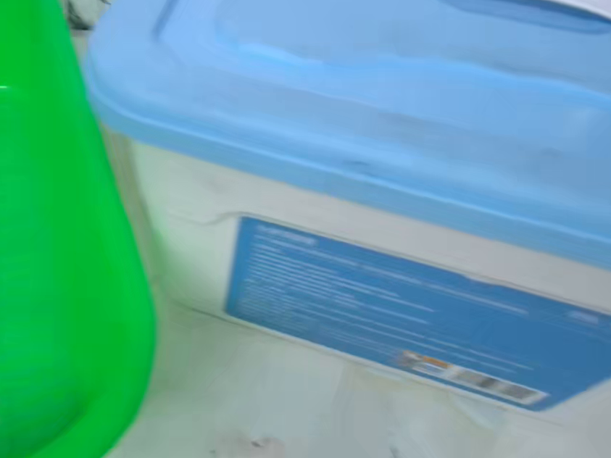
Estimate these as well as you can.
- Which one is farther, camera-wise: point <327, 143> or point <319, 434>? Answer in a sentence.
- My answer is point <319, 434>.
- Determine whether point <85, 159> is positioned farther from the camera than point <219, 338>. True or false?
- false
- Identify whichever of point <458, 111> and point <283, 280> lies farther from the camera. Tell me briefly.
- Point <283, 280>, I'd say.
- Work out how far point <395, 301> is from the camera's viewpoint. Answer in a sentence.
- It's about 9.8 inches away.
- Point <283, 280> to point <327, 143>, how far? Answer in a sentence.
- I'd say 4.1 inches.
